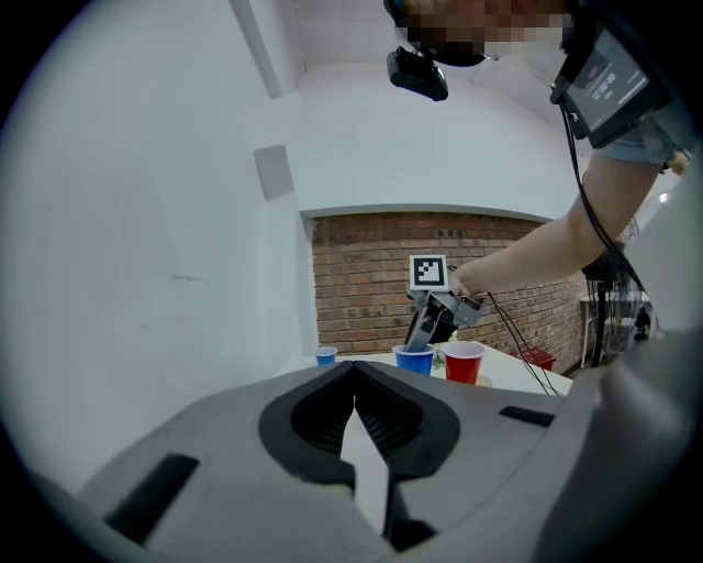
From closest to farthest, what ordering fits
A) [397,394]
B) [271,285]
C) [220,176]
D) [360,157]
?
1. [397,394]
2. [220,176]
3. [271,285]
4. [360,157]

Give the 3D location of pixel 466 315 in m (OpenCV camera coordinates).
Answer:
(0.206, 0.061, 0.260)

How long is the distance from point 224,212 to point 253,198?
0.207 m

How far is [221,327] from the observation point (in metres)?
0.392

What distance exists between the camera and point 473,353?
0.219m

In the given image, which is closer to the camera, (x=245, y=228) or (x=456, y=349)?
(x=456, y=349)

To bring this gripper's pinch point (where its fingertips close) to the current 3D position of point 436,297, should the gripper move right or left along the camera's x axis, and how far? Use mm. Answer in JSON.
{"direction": "right", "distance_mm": 133}

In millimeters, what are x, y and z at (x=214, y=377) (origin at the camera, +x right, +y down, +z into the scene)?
(-359, 254, 323)

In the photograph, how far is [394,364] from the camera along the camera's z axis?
0.523 metres

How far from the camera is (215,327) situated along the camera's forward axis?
0.370 meters

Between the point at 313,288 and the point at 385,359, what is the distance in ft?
1.623

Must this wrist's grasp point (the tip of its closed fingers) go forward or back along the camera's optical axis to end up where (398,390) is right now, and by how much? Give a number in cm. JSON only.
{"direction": "back", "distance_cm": 4.3}

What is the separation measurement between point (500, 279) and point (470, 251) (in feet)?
2.525

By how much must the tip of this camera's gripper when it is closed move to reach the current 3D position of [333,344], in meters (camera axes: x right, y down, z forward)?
(-0.105, 0.282, 0.725)

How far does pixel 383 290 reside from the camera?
854 millimetres

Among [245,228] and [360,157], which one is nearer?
[245,228]

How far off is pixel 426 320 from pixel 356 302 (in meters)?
0.597

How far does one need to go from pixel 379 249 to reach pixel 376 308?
31.7cm

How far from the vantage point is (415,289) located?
0.269 metres

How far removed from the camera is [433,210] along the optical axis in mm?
812

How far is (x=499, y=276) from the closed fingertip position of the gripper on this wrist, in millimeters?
311

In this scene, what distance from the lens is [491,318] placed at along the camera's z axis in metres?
0.825

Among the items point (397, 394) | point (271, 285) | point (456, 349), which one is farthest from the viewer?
point (271, 285)

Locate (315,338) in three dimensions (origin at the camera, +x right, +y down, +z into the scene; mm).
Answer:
(-186, 296, 821)

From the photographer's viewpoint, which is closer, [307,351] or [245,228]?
[245,228]

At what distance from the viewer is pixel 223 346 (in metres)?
0.384

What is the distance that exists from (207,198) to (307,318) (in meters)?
0.607
